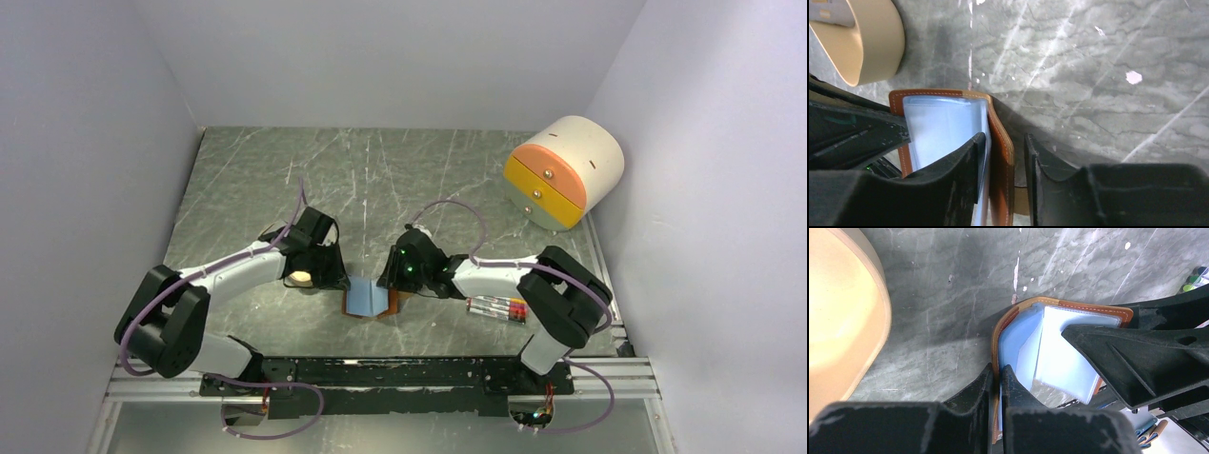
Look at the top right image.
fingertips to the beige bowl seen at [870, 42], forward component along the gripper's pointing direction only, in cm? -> Looks like 7.8 cm.
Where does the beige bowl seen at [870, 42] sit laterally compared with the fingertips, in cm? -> My estimate is 11.9 cm left.
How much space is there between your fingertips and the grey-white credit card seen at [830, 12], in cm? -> 25.6 cm, roughly.
